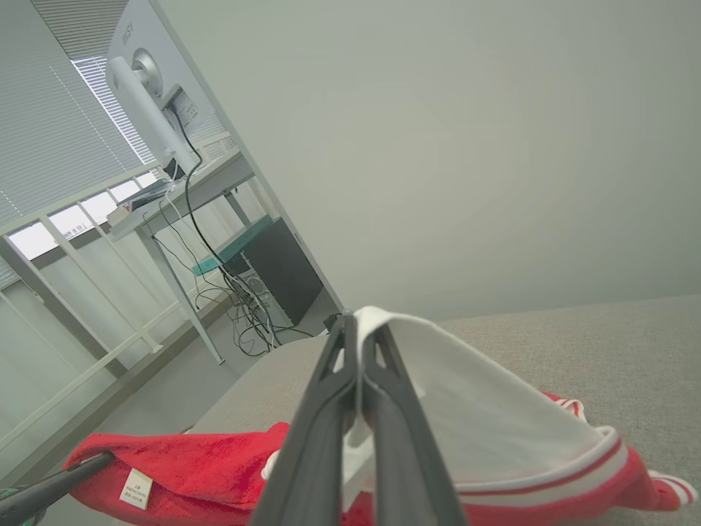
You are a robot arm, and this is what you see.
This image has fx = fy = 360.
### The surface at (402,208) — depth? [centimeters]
69.0

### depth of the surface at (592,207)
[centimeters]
54.5

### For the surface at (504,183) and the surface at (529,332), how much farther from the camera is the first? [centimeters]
17.7

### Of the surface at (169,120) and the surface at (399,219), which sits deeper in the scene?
surface at (169,120)

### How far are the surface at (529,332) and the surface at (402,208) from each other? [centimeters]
35.3

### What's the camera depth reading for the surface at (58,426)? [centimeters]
143.1

